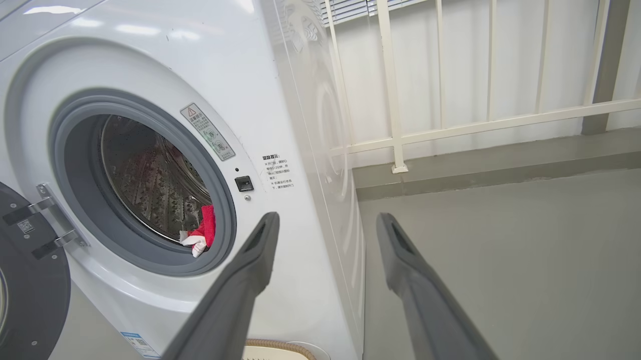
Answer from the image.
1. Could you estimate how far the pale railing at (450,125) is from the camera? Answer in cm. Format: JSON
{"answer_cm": 107.0}
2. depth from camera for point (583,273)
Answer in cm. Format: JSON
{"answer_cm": 54.3}
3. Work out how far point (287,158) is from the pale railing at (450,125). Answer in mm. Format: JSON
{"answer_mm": 1022}
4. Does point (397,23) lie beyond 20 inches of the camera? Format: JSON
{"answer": true}
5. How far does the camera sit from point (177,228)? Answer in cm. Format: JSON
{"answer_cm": 57.5}
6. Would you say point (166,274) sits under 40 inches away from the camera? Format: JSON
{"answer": true}
